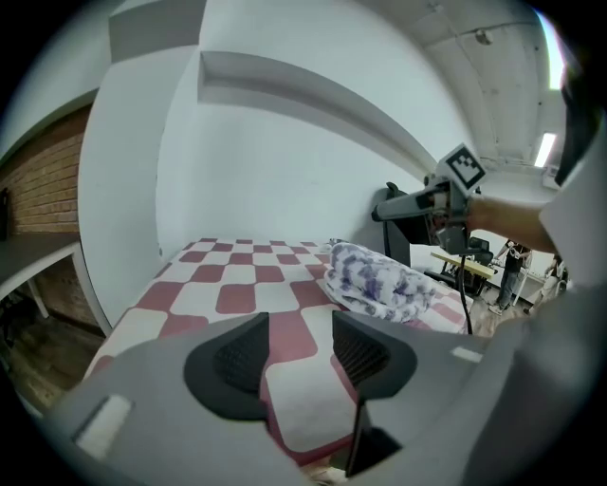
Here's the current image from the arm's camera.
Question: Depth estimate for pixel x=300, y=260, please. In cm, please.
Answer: I'd say 44.0 centimetres.

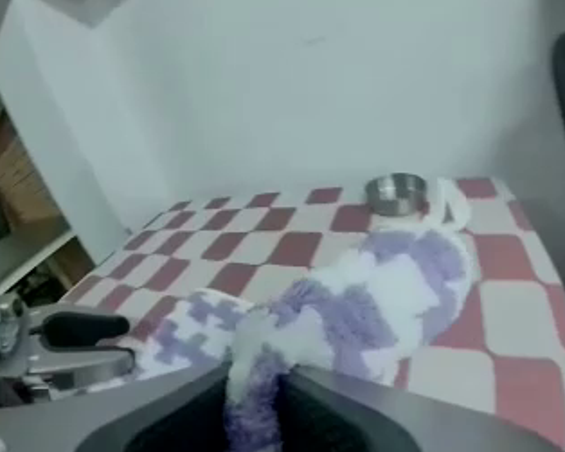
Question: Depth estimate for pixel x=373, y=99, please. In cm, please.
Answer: I'd say 48.2 centimetres.

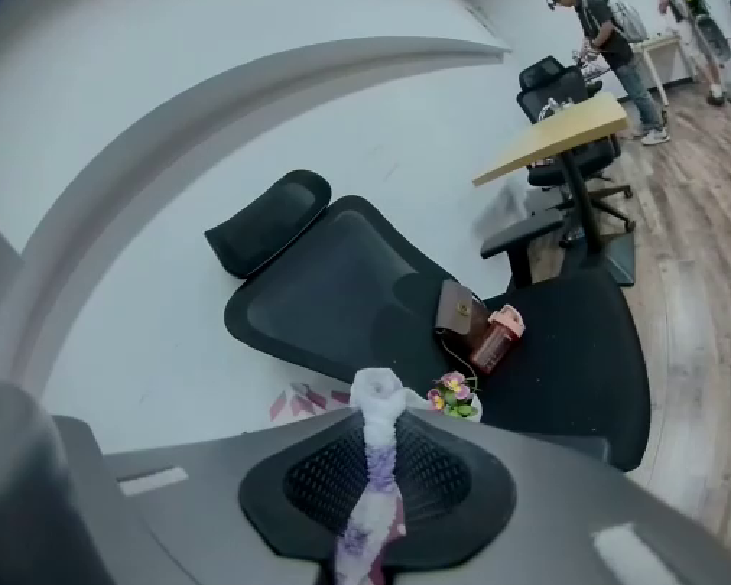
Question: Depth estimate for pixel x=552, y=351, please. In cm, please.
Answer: I'd say 38.1 centimetres.

